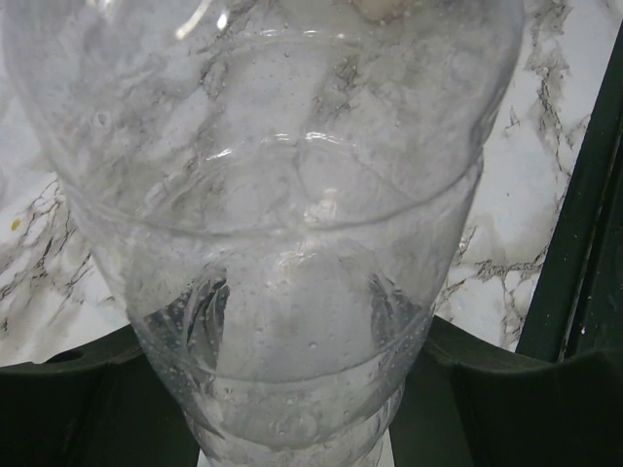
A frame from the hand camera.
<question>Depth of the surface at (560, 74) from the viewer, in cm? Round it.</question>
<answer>35 cm</answer>
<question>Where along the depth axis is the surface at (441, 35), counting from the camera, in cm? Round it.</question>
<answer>36 cm</answer>
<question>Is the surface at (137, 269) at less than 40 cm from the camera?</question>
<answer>yes</answer>
